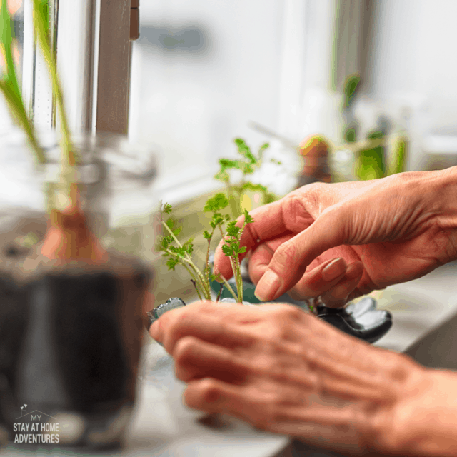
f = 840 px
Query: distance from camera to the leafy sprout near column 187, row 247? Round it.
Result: Roughly 41 cm.
